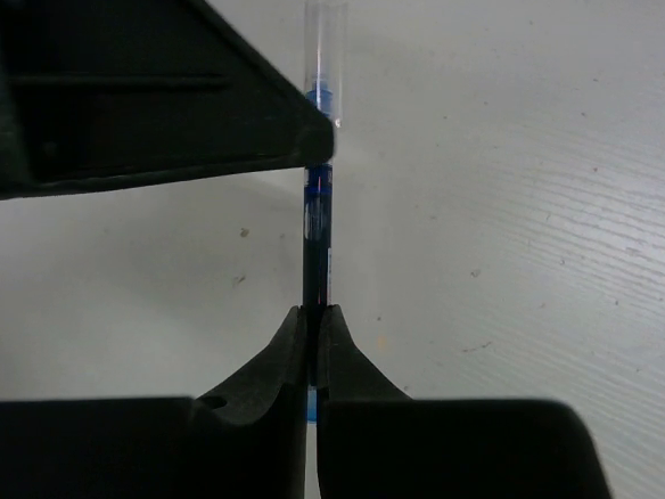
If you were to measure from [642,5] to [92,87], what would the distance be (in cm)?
24.1

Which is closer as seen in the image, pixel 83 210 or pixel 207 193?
pixel 207 193

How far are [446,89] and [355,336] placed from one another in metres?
0.137

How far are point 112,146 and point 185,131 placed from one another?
0.018m

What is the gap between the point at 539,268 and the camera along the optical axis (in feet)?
0.668

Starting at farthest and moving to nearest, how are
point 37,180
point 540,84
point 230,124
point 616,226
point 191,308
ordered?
point 191,308 > point 540,84 > point 616,226 > point 230,124 > point 37,180

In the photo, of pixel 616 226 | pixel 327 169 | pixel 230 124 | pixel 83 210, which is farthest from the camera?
pixel 83 210

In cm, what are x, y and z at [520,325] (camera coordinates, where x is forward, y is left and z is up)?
(20.1, -8.5, -3.4)

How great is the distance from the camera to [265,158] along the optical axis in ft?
0.414

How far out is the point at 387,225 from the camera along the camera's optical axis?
9.16 inches

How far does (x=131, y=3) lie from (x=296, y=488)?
0.354ft

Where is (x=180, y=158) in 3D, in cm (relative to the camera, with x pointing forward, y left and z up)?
(11.6, 3.9, 2.3)

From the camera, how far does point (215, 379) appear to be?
0.249 m

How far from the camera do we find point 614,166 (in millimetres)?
201

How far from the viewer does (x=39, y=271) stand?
31.4cm

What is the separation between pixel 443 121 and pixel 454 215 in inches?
2.02

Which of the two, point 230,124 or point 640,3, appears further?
point 640,3

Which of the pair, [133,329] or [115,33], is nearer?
[115,33]

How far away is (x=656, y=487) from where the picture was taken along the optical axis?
173mm

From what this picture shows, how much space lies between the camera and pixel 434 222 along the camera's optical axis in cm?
22.4

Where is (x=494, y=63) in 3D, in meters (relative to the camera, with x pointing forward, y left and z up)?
(0.230, -0.083, 0.095)

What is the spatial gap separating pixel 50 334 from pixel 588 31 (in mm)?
362

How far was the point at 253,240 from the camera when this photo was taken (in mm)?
259
